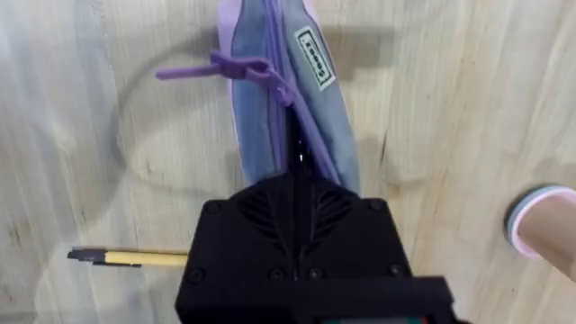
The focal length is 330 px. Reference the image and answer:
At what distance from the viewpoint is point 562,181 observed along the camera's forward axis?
1.095 feet

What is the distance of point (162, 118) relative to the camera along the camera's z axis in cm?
27.6

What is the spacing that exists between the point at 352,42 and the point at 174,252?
0.256 metres

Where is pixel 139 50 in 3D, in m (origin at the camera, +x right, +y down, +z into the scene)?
(-0.118, -0.083, 0.256)

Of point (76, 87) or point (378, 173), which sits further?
point (378, 173)

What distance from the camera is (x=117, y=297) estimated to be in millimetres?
337

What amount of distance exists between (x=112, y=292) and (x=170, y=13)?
0.906ft

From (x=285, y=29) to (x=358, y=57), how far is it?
0.096 meters

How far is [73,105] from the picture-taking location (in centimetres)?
26.6

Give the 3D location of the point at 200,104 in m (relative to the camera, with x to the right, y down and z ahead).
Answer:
(-0.077, -0.044, 0.275)

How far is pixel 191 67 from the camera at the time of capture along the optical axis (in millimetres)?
261

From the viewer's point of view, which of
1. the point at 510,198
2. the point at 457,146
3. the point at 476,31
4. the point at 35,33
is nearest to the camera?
the point at 35,33

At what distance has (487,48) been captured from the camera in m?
0.279

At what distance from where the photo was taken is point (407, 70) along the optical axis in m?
0.280

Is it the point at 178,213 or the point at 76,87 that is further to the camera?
the point at 178,213

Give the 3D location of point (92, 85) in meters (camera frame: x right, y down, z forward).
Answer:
(-0.159, -0.057, 0.262)

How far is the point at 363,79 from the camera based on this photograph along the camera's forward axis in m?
0.279

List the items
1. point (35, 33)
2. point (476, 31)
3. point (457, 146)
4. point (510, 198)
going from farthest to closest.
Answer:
point (510, 198)
point (457, 146)
point (476, 31)
point (35, 33)

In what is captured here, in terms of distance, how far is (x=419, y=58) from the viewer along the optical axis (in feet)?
0.909

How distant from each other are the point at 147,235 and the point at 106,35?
18.0cm

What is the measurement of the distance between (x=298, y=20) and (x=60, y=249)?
0.993 feet

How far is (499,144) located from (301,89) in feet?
0.739

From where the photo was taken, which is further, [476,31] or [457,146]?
[457,146]
